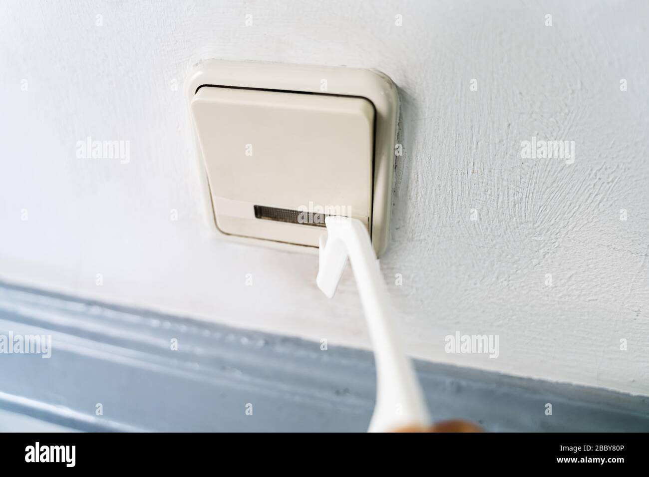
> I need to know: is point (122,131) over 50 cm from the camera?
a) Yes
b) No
b
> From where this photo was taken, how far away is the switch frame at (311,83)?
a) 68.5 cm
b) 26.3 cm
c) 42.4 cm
b
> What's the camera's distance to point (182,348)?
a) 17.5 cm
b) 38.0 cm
b
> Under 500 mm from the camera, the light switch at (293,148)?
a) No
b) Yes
b
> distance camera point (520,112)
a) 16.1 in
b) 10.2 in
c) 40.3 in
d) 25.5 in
b
